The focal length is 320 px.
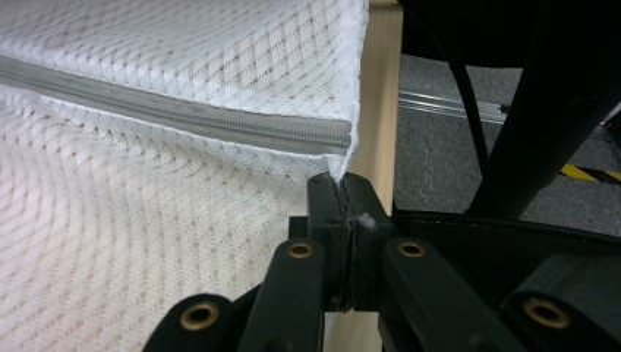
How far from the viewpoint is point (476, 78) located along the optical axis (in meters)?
1.28

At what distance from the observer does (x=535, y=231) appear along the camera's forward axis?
0.934 feet

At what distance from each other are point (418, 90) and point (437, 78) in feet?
0.44

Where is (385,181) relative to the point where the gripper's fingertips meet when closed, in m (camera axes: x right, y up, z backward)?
(0.025, 0.005, -0.033)

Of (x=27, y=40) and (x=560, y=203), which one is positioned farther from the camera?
(x=560, y=203)

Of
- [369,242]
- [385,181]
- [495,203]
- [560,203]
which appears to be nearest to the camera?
[369,242]

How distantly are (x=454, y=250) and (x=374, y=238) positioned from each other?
234 mm

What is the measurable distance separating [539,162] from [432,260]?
10.89 inches

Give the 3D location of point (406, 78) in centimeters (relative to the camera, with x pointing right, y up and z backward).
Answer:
(40.3, 41.2, -133.7)

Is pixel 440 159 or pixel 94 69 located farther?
pixel 440 159

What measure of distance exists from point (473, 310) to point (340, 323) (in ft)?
0.17

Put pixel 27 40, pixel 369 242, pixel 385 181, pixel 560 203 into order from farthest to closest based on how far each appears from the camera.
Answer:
pixel 560 203
pixel 27 40
pixel 385 181
pixel 369 242

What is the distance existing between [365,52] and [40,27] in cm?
20.3

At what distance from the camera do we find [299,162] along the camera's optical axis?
0.14 m

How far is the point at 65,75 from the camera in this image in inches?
6.81

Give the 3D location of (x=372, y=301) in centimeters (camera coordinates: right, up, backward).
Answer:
(1.5, -3.1, -7.9)

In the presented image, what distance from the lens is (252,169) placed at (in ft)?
0.49

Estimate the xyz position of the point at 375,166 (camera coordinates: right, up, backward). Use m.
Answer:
(0.032, 0.005, -0.155)

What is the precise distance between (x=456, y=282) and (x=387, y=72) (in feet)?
0.54

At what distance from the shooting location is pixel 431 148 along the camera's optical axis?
1.12 m

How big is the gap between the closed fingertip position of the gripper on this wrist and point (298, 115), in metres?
0.06

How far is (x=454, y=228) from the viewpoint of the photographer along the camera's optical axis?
11.33 inches

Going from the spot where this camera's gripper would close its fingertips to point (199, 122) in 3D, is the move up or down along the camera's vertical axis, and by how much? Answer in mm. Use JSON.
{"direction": "up", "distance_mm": 34}

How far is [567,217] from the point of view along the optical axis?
938 millimetres

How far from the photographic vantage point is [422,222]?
0.29 meters

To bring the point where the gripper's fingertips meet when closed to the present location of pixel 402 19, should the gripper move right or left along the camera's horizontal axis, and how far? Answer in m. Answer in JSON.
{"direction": "right", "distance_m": 0.059}

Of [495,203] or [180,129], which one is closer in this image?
[180,129]
